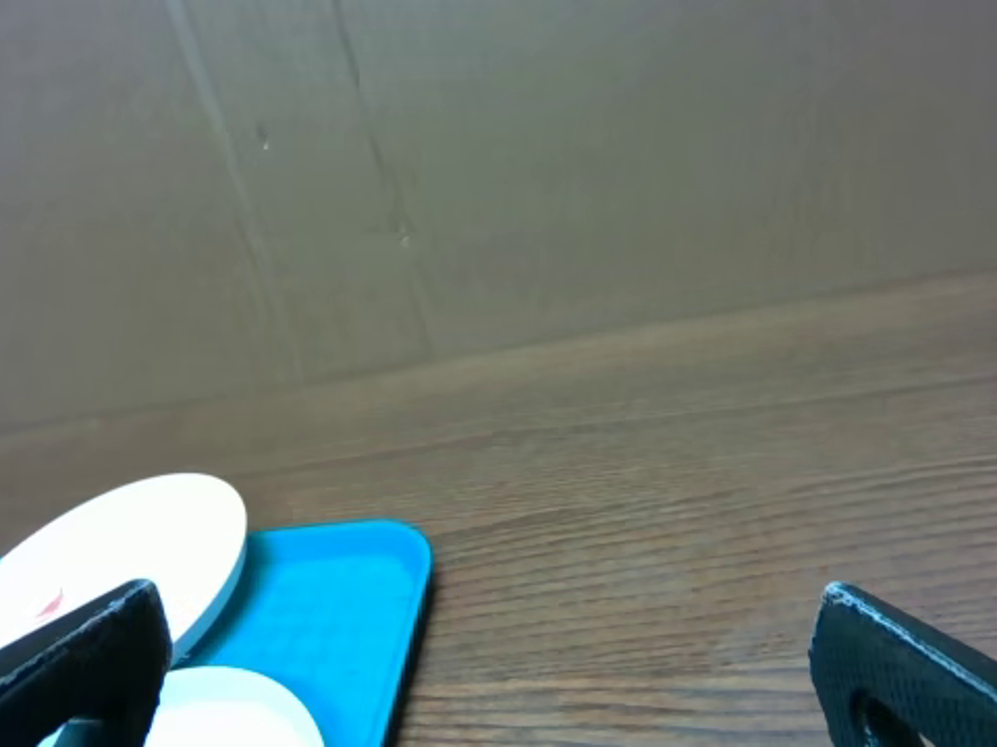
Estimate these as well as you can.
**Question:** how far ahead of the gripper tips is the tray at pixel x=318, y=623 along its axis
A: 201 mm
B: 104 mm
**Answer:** A

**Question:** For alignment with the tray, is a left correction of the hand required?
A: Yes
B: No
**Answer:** A

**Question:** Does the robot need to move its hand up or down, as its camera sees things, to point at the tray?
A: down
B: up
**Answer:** A

